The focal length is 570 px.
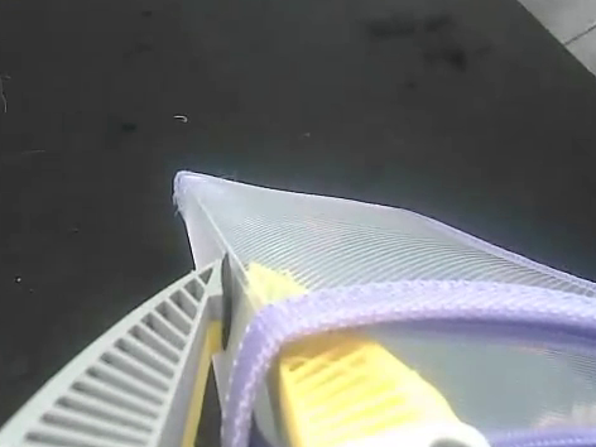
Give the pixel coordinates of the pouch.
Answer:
(405, 258)

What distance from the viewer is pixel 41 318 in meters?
0.30

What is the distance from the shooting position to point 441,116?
426 mm

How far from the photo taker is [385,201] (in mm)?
376

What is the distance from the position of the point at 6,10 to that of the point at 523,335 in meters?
0.43

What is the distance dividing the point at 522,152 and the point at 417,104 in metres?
0.08

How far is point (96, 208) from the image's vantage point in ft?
1.11

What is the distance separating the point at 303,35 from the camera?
0.45 meters

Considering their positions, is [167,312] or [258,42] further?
[258,42]

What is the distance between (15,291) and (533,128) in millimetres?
370

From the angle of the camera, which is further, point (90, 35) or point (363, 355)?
point (90, 35)

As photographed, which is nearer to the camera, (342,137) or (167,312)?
(167,312)

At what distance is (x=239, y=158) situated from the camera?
37.6 cm

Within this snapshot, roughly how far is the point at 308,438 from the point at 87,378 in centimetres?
3.6

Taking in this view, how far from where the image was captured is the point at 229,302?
0.13m

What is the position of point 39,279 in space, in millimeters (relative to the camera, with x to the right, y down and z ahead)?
(-139, 30, 312)

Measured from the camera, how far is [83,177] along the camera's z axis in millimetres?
350

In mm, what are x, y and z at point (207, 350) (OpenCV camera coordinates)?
(-17, 24, 112)
